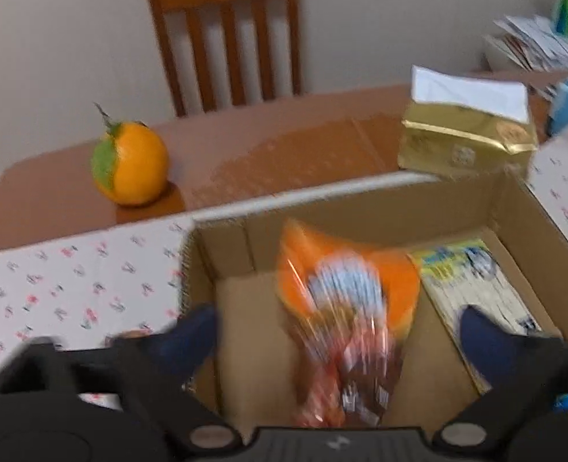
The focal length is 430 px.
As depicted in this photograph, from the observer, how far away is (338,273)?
0.157 m

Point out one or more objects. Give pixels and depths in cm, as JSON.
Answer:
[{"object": "open cardboard box", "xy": [560, 245], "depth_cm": 24.8}, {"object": "orange snack packet", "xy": [349, 311], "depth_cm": 14.9}]

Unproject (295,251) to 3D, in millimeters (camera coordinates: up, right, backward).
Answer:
(-8, 4, -165)

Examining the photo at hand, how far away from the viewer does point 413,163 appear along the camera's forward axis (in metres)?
0.404

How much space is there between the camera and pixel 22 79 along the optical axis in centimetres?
101.2

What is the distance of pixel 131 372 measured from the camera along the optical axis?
0.270 feet

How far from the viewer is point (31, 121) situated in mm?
1111

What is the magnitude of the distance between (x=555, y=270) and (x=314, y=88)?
42.42 inches

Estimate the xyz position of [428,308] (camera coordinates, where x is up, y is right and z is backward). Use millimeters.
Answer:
(-57, 104, -295)

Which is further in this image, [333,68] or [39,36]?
[333,68]

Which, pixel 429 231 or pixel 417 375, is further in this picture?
pixel 429 231

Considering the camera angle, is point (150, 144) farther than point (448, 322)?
Yes

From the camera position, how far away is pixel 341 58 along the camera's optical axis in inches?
46.12

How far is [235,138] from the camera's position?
1.596ft

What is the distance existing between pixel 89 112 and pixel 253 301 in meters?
1.071

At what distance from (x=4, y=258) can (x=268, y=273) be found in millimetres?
292

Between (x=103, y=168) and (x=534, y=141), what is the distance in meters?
0.409

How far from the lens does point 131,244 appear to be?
1.254ft
